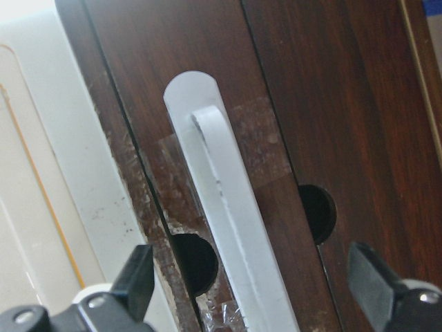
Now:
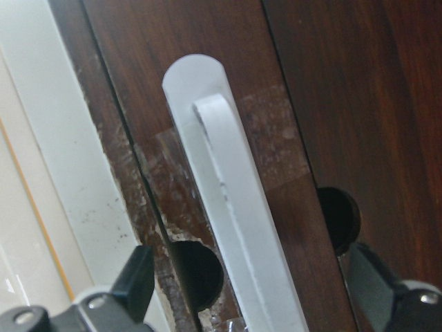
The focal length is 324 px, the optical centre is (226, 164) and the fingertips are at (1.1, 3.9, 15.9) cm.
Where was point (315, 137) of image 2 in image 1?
[296, 141]
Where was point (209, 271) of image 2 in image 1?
[205, 260]
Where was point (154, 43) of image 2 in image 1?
[155, 61]
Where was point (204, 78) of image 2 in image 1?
[199, 91]
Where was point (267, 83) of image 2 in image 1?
[254, 95]
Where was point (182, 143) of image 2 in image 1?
[181, 148]
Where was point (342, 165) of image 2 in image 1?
[319, 165]
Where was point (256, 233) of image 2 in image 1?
[246, 223]
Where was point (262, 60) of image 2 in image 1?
[249, 75]
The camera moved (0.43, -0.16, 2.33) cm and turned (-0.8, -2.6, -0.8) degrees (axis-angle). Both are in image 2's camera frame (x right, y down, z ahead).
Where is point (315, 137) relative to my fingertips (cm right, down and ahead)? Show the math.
In image 1: (296, 141)
Lens distortion: small
Corrected for the turn = (296, 141) rotated by (0.8, 2.6, 0.8) degrees = (312, 137)
Parallax in x = 312 - 315 = -3 px, too small to triangulate
Estimated depth ≈ 16.5 cm
Right of the camera = (x - centre x) · depth / focal length = (315 - 226) · 16.5 / 324 = 4.5 cm
Down from the camera = (y - centre y) · depth / focal length = (137 - 164) · 16.5 / 324 = -1.4 cm
From the fingertips = (right, down, depth) - fingertips = (4.5, -1.4, 16.5) - (1.1, 3.9, 15.9) = (3.4, -5.3, 0.6) cm
If I closed now, would that point be between the fingertips? no
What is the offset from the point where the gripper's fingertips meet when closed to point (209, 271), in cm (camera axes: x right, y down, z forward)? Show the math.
In image 1: (205, 260)
Lens distortion: small
Corrected for the turn = (205, 260) rotated by (0.8, 2.6, 0.8) degrees = (218, 255)
Parallax in y = 255 - 271 = -16 px
Pixels from centre = 255 - 164 = 91 px
Depth = (focal length · move down - pixels from centre · move ahead) / parallax = (324 · (-0.16) - 91 · 2.33) / (-16) = (-51.84 - 212.03) / (-16) = -263.87 / (-16) = 16.5 cm
Right of the camera = (x - centre x) · depth / focal length = (209 - 226) · 16.5 / 324 = -0.9 cm
Down from the camera = (y - centre y) · depth / focal length = (271 - 164) · 16.5 / 324 = 5.4 cm
From the fingertips = (right, down, depth) - fingertips = (-0.9, 5.4, 16.5) - (1.1, 3.9, 15.9) = (-2.0, 1.5, 0.6) cm
If I closed now, would that point be between the fingertips? maybe
